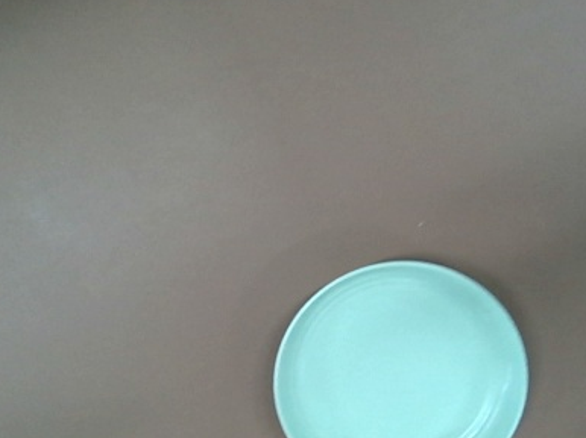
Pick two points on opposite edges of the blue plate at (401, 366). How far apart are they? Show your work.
Real size ≈ 20.0 cm
Edges: (284, 433), (515, 327)
Size in pixels = √((515 - 284)² + (433 - 327)²) = 254 px
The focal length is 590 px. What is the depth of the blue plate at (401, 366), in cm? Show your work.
Depth = focal length · real size / size in pixels = 590 · 20.0 / 254 = 46.5 cm
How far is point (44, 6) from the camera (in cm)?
44.5
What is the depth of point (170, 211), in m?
0.470
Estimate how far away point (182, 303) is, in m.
0.484
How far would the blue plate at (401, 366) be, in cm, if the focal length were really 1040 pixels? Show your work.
Depth = focal length · real size / size in pixels = 1040 · 20.0 / 254 = 81.9 cm
